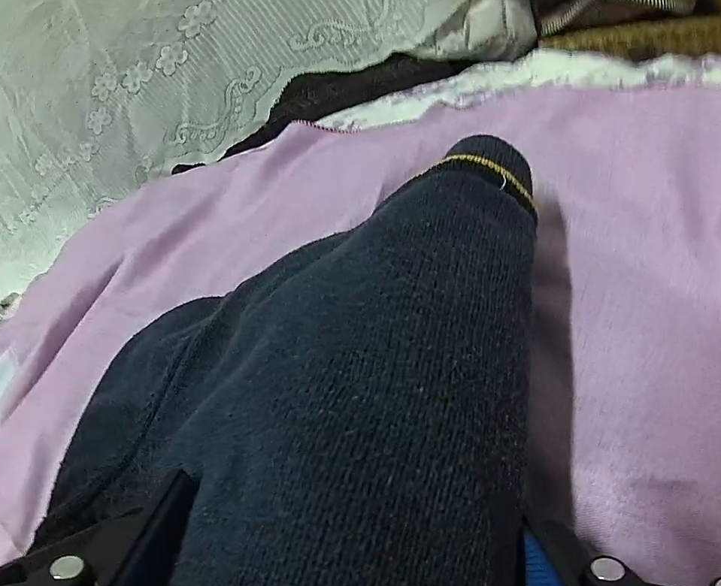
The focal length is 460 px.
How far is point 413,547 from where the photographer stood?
7.0 centimetres

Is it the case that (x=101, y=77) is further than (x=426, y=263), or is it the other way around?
(x=101, y=77)

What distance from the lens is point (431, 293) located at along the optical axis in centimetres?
10.9

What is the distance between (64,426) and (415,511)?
26.7 cm

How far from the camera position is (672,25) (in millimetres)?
266

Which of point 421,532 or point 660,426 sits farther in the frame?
point 660,426

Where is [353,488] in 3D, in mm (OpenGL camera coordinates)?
(-1, -34, -75)

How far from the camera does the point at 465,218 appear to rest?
0.132m

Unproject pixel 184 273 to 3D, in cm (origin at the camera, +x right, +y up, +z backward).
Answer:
(-12.3, 1.6, -30.9)

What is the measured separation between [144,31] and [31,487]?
19.35 inches

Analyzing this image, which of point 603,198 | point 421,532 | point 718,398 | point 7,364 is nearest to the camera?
point 421,532

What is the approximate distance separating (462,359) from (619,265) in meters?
0.088

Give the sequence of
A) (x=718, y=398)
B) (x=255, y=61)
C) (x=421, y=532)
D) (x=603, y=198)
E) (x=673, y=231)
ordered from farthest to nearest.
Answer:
1. (x=255, y=61)
2. (x=603, y=198)
3. (x=673, y=231)
4. (x=718, y=398)
5. (x=421, y=532)

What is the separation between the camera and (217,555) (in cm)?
7.1

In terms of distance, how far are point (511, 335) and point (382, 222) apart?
0.163 feet

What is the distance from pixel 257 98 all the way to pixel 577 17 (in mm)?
345

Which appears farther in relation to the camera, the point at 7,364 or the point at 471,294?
the point at 7,364

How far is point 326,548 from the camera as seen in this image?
0.221ft

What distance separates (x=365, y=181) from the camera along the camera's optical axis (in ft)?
0.834

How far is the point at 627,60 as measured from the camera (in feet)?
0.936

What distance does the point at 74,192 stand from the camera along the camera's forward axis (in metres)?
0.636

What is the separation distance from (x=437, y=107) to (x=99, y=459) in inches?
9.86

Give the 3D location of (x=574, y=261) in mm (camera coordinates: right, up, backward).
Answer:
(78, 13, -157)
